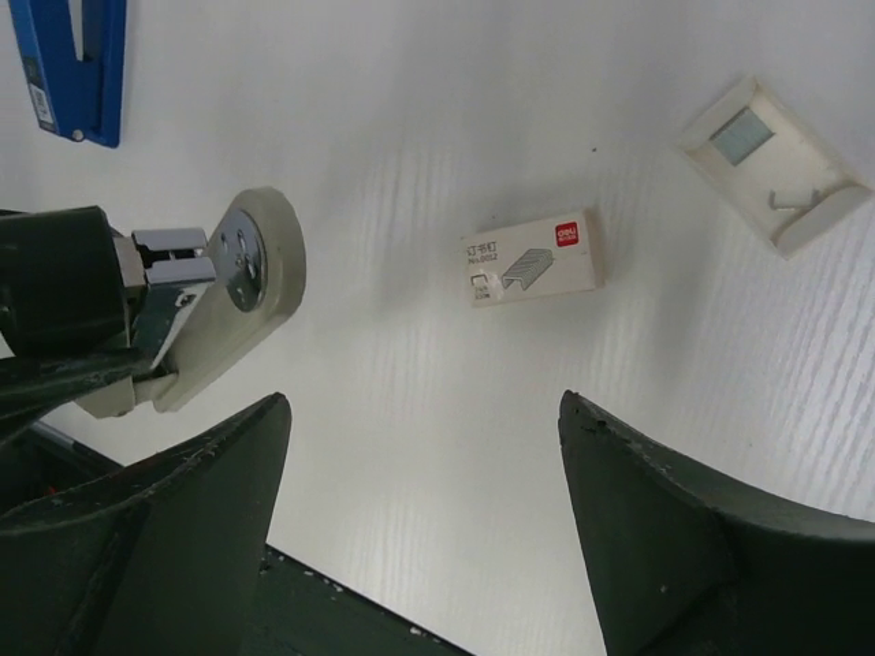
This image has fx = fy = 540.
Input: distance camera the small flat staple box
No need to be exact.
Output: Roughly 21 centimetres.
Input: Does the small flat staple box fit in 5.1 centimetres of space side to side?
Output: yep
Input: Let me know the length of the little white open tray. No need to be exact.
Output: 6 centimetres, roughly.
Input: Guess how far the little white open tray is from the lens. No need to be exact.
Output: It's 18 centimetres away.
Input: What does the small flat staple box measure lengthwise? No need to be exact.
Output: Approximately 5 centimetres.
